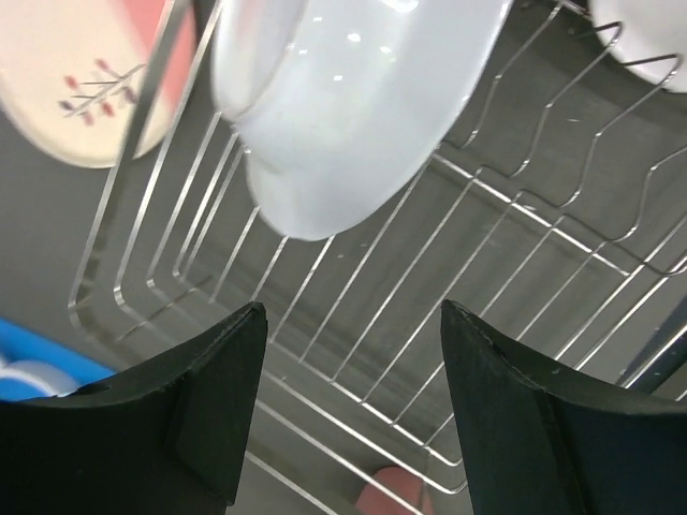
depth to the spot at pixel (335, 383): 365 millimetres
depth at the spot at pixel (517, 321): 312 millimetres
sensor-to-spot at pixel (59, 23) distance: 340 millimetres
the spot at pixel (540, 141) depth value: 277 millimetres
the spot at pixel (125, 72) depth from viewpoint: 336 millimetres
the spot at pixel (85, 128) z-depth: 359 millimetres
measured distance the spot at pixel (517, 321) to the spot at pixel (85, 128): 391 millimetres
